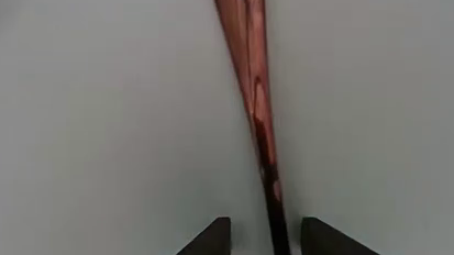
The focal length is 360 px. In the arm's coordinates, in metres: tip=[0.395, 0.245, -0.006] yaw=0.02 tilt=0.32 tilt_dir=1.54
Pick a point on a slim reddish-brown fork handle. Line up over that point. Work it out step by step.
Slim reddish-brown fork handle: at (252, 89)
Going straight down, the gripper lands at: (264, 231)
Offset right in the image ≈ -0.004 m
Offset up in the image ≈ 0.041 m
Image right, in the arm's axes = (cos(yaw), sin(yaw)) = (cos(0.02), sin(0.02)) = (1.000, 0.020)
Image up, in the arm's axes = (-sin(yaw), cos(yaw)) = (-0.020, 1.000)
Move = offset right * image right + offset up * image up = -0.004 * (1.000, 0.020) + 0.041 * (-0.020, 1.000) = (-0.005, 0.041) m
Target = tip + move = (0.395, 0.245) + (-0.005, 0.041) = (0.390, 0.286) m
Distance to move = sqrt((-0.005)^2 + 0.041^2) = 0.041 m
Lined up before moving (within 0.02 m)? 0.041 >= 0.02, so no
